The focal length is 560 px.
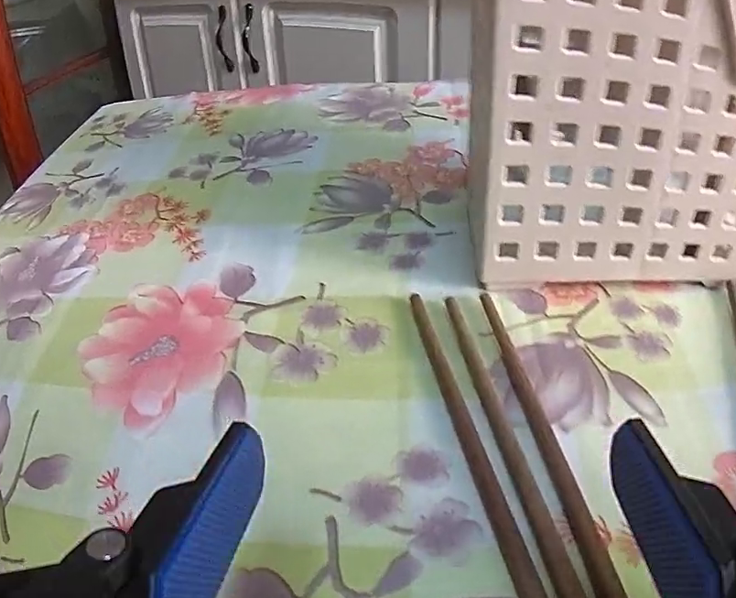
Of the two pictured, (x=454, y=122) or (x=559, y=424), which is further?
(x=454, y=122)

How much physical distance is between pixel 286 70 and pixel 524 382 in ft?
2.819

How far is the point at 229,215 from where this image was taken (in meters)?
0.308

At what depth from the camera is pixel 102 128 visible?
43.2 cm

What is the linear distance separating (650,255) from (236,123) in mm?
311

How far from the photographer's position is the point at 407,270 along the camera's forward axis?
261 millimetres

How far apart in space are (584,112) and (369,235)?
13.1cm

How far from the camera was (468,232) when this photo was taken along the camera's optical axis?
281 millimetres

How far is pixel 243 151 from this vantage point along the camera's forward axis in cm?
36.7

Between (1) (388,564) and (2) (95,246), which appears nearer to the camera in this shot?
(1) (388,564)

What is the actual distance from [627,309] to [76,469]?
0.777 feet

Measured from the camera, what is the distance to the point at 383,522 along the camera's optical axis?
0.168m

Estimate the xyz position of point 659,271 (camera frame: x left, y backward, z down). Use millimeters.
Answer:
(-130, -230, -12)

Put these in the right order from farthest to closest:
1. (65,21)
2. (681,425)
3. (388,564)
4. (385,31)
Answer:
1. (65,21)
2. (385,31)
3. (681,425)
4. (388,564)

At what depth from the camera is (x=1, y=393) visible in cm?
21.6

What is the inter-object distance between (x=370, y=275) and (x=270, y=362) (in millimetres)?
65

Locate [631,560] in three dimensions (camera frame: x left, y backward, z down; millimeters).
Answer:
(-79, -148, 82)

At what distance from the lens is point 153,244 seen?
0.960ft

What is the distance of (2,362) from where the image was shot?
230 mm

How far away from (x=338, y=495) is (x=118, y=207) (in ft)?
0.794

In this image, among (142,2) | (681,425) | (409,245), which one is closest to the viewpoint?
(681,425)

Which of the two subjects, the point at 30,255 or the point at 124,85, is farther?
the point at 124,85

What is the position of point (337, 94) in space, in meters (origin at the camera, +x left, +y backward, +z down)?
(0.027, -0.435, -0.164)
